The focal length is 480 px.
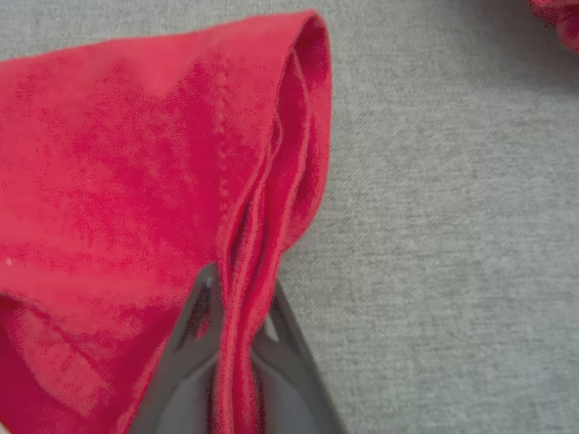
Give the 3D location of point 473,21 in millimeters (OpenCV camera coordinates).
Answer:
(61, -66, 176)

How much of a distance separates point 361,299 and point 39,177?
0.083m

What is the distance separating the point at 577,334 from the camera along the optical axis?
121 millimetres

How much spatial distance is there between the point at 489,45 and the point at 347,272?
0.323 feet

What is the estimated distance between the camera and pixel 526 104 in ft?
0.515

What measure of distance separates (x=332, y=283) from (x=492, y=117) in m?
0.074

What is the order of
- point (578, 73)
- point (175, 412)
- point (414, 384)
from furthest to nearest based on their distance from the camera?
point (578, 73), point (414, 384), point (175, 412)

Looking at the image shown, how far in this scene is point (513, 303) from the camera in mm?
122

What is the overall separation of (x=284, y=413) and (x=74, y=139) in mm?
83

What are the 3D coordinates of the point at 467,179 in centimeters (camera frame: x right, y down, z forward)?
(4.7, -1.0, 13.9)

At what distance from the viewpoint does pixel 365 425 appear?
0.104 m

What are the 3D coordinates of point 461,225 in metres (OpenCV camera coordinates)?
(0.043, 0.002, 0.132)

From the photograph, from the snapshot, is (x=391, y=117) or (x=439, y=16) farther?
(x=439, y=16)

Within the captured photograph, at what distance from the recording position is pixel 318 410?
0.067 meters

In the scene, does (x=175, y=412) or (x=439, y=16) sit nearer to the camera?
(x=175, y=412)

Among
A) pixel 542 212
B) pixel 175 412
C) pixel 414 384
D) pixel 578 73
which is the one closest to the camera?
pixel 175 412

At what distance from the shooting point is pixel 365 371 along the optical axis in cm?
10.9

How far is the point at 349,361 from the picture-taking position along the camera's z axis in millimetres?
110

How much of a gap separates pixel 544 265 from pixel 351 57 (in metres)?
0.083

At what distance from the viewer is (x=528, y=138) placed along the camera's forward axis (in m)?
0.150

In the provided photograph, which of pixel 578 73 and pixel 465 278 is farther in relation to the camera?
pixel 578 73

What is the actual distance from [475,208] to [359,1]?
87mm

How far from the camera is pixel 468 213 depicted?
13.4 centimetres
